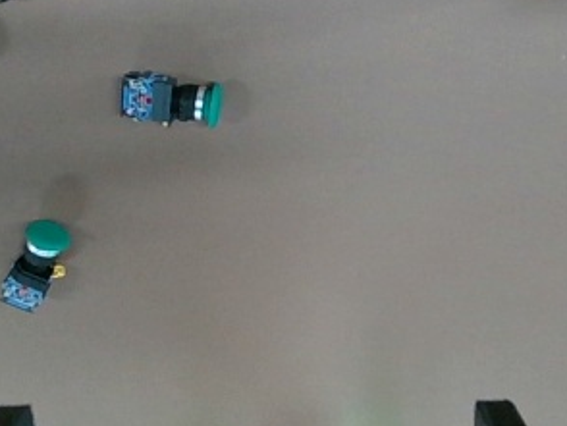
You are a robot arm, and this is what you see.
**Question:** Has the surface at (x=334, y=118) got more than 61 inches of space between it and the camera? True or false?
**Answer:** false

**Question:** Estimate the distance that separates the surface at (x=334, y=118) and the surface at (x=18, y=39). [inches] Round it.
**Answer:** The distance is about 11 inches.

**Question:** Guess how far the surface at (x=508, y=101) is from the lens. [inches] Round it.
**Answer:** Close to 25 inches.

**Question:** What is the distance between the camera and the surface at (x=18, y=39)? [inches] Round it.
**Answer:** Depth: 24 inches.

